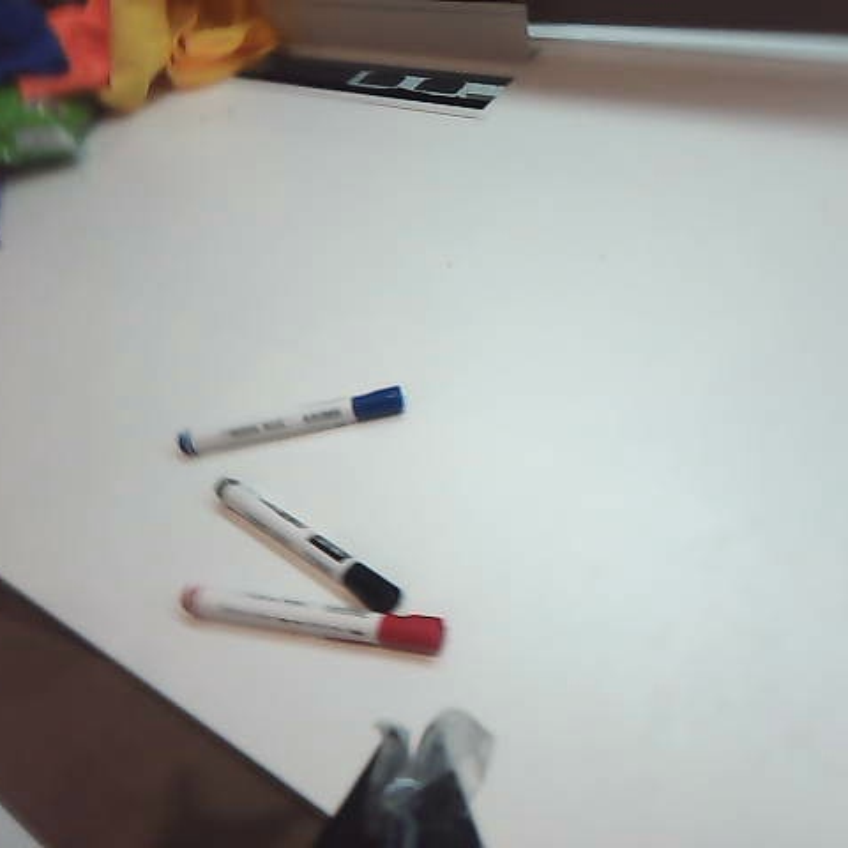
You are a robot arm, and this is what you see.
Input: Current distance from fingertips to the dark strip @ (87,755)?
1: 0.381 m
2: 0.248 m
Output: 1: 0.381 m
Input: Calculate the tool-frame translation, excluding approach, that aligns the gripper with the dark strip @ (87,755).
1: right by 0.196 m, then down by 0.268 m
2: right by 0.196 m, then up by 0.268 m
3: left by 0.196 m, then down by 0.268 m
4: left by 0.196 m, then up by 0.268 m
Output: 3: left by 0.196 m, then down by 0.268 m
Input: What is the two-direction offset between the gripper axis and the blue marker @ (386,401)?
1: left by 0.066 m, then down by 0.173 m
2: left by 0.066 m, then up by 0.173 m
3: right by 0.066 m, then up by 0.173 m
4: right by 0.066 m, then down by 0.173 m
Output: 1: left by 0.066 m, then down by 0.173 m
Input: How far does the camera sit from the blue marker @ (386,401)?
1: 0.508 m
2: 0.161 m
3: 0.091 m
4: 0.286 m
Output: 1: 0.508 m
